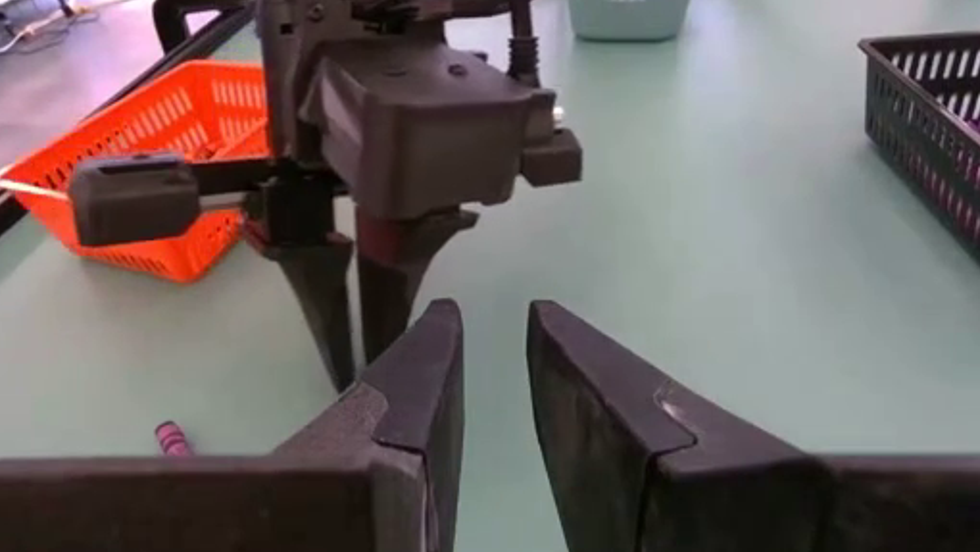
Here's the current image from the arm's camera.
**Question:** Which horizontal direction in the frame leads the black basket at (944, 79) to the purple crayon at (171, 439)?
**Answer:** left

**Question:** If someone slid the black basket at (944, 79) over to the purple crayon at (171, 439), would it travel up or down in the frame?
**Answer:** down

